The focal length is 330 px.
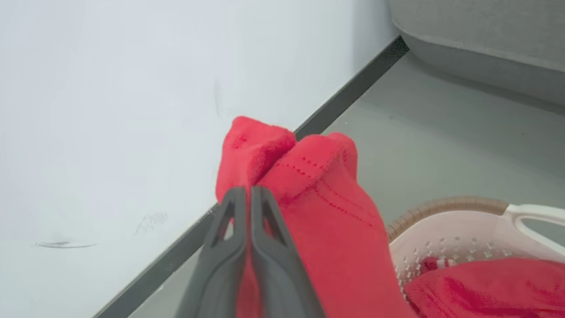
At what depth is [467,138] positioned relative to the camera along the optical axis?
494 mm

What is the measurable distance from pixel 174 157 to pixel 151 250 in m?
0.151

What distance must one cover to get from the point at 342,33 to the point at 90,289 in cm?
51.4

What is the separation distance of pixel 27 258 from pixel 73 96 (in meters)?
0.197

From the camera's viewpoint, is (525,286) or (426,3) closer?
(525,286)

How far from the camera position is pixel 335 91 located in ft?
1.855

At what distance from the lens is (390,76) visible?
0.621m

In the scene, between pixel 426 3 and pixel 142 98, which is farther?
pixel 426 3

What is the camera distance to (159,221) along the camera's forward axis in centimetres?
44.4

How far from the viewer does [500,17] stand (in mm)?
380

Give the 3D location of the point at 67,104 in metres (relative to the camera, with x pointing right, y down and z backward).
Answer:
(-0.208, -0.053, -0.299)

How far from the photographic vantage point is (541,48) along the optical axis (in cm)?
37.1

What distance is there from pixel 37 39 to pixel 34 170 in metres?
0.130

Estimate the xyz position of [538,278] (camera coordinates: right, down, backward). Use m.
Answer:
(0.189, 0.089, -0.254)

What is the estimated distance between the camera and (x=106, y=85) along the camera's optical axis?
31.5 centimetres

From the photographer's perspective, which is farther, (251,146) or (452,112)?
(452,112)

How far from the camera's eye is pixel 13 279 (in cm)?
34.2

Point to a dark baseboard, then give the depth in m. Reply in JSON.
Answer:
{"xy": [348, 96], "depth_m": 0.593}
